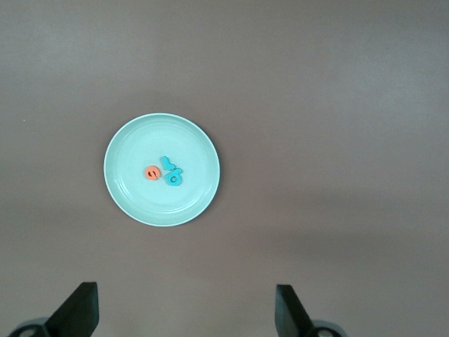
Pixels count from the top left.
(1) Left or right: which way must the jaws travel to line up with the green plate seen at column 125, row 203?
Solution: left
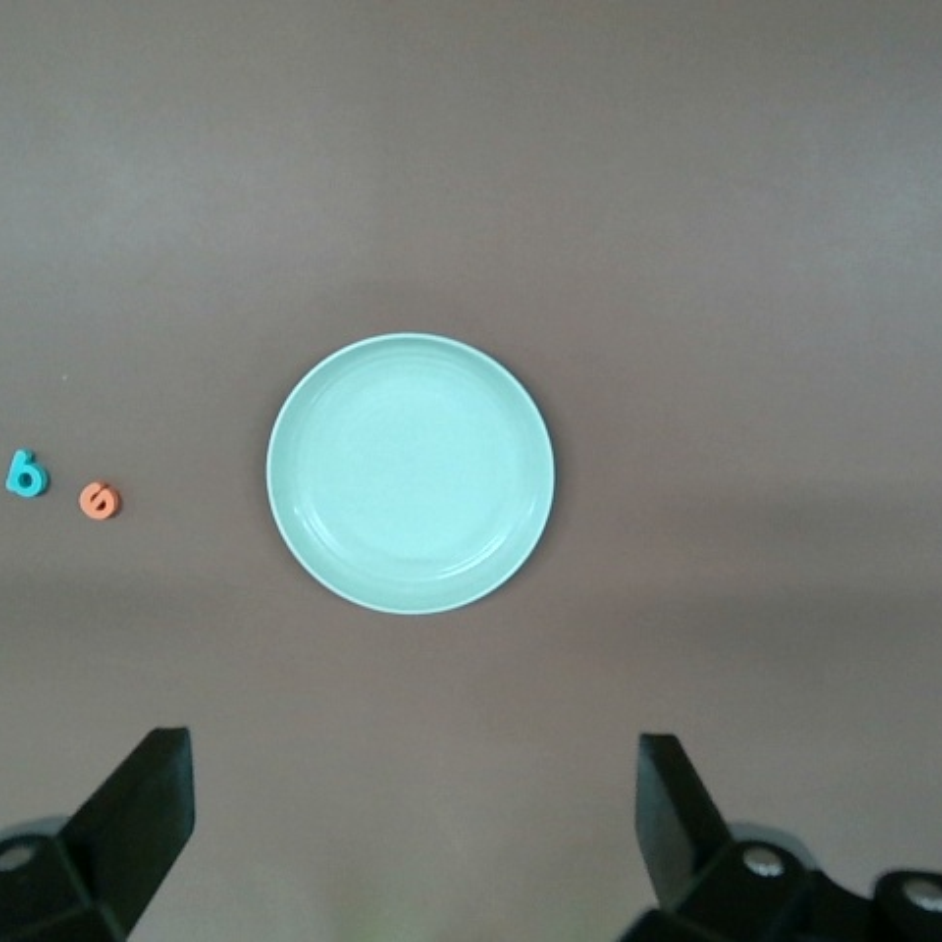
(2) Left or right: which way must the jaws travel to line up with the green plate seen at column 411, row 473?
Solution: left
